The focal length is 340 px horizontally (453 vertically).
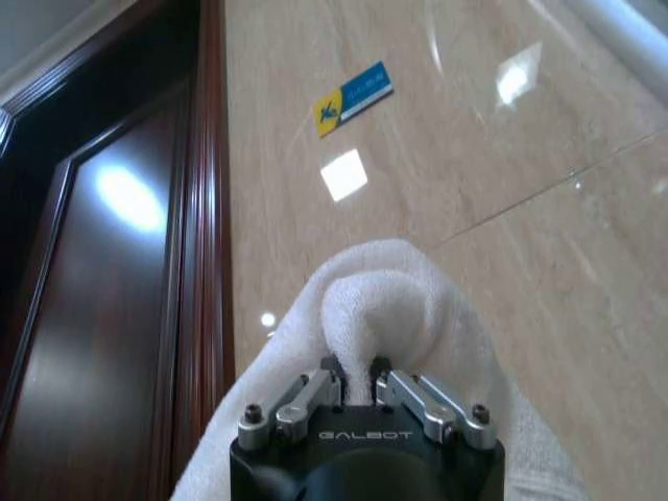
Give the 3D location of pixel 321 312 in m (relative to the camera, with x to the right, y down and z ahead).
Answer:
(-0.009, 0.027, 0.209)

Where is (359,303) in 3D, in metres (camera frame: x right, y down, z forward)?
(0.013, 0.021, 0.195)

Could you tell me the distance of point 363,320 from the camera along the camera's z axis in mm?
191

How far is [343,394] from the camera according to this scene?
183mm

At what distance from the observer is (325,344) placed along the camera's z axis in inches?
8.05

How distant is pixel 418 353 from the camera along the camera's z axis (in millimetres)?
199

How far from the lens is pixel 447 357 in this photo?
20.1 centimetres

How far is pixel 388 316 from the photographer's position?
0.642 feet

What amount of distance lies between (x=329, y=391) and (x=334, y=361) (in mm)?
27

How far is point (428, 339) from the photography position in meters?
0.200

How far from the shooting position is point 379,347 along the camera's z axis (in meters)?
0.193

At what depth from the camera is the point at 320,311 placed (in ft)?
0.694

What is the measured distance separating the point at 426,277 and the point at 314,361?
0.081 m

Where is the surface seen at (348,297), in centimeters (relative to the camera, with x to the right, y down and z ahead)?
(0.6, 1.9, 19.9)
